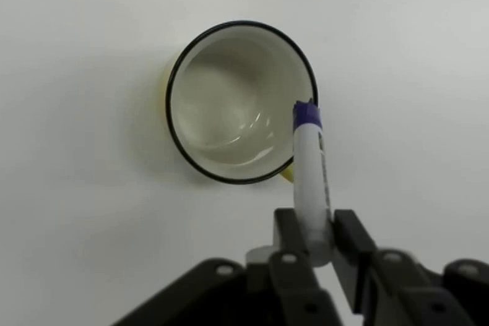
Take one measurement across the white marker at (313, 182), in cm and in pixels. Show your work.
True size ≈ 1.3 cm
Edge pixels: (294, 185), (326, 181)
Size in the image = √((326 - 294)² + (185 - 181)²) = 32 px
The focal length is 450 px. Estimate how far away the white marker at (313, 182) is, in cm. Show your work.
Distance = focal length · true size / size in the image = 450 · 1.3 / 32 = 18.3 cm
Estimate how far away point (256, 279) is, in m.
0.126
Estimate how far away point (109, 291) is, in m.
0.365
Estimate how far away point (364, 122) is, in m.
0.394
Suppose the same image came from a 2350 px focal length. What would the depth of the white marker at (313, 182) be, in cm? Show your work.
Distance = focal length · true size / size in the image = 2350 · 1.3 / 32 = 95.5 cm
